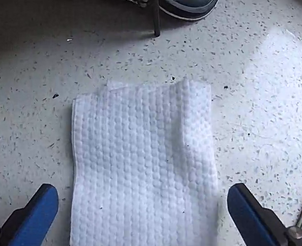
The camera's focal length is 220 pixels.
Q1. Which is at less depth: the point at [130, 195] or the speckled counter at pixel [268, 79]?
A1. Looks like the point at [130, 195].

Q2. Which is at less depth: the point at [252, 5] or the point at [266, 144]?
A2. Looks like the point at [266, 144].

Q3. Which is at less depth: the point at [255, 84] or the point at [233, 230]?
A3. Looks like the point at [233, 230].

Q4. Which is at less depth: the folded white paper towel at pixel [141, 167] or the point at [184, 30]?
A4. Looks like the folded white paper towel at pixel [141, 167].

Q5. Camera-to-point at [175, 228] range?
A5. Estimated at 10.5 centimeters.

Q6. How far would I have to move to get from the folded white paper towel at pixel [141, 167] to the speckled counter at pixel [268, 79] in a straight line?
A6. It comes to 10.7 centimeters.

